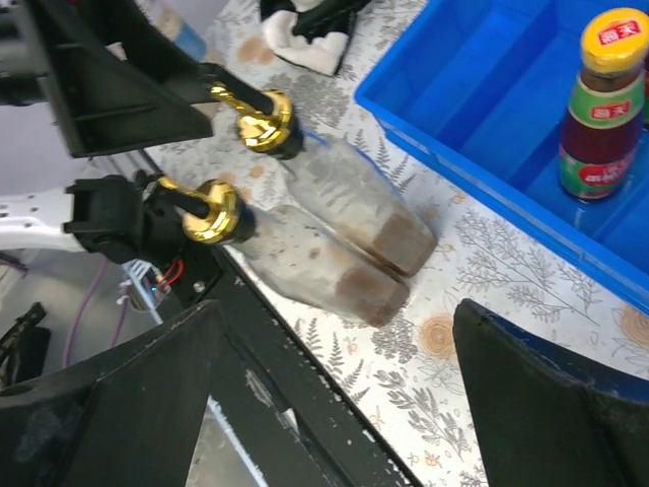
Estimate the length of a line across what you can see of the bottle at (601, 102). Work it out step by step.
Actual size: about 4.5 cm
Endpoints: (571, 96), (641, 112)
Size in pixels = sqrt((641 - 571)^2 + (112 - 96)^2) = 72 px
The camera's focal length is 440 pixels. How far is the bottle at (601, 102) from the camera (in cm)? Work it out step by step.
Depth = focal length * actual size / size in pixels = 440 * 4.5 / 72 = 27.5 cm
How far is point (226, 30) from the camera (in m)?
0.695
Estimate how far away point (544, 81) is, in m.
0.439
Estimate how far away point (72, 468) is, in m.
0.064
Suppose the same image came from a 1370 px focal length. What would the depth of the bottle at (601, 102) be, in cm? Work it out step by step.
Depth = focal length * actual size / size in pixels = 1370 * 4.5 / 72 = 85.6 cm
